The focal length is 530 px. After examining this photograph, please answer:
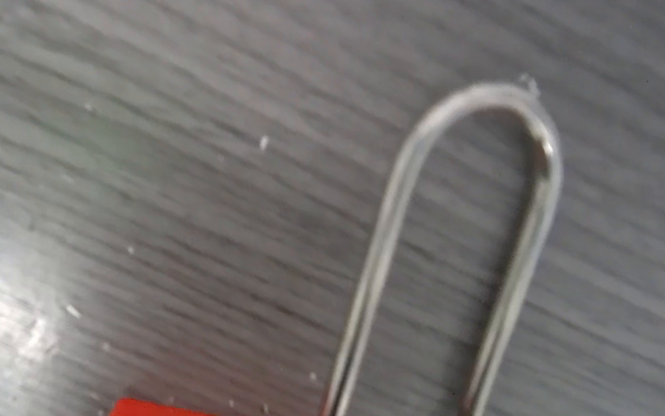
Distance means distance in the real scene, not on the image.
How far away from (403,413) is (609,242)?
42mm

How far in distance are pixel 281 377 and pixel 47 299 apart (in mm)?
40

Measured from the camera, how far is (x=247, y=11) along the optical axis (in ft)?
0.249

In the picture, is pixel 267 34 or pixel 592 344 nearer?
pixel 267 34

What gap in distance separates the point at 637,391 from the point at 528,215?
0.038 metres

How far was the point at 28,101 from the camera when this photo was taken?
0.070 m

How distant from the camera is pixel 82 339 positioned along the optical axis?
3.11 inches

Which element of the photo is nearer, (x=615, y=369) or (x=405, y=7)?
(x=405, y=7)

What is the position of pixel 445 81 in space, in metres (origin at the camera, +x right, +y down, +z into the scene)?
(0.015, -0.017, 0.086)

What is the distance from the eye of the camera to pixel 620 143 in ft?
0.311

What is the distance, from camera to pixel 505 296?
0.096m

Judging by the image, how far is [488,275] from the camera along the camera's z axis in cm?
9.5

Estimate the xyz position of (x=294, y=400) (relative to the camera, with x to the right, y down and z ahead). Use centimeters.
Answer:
(-0.7, 3.1, 9.1)

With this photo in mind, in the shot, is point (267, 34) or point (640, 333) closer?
point (267, 34)

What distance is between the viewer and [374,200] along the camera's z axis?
0.087 meters

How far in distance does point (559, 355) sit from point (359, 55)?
5.9 cm

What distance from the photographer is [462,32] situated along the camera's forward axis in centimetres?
8.5

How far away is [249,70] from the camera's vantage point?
7.8 centimetres

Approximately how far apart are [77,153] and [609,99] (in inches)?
3.17

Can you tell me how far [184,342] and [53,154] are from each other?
0.035 m

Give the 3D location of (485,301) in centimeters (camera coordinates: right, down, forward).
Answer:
(2.3, 1.5, 9.6)
